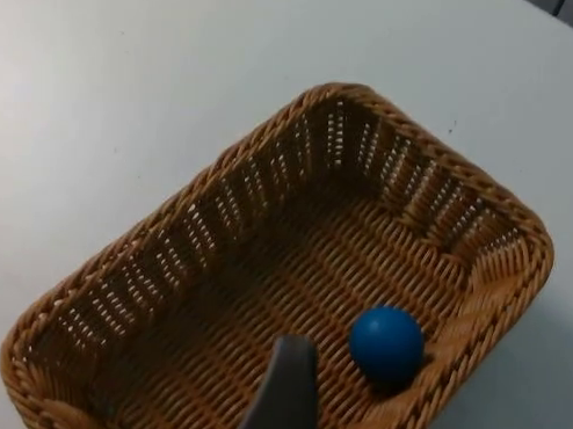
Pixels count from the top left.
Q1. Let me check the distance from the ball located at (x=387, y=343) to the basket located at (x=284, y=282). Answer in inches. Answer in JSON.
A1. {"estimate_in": 3.6}

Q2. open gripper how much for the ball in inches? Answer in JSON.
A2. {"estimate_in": 1.7}

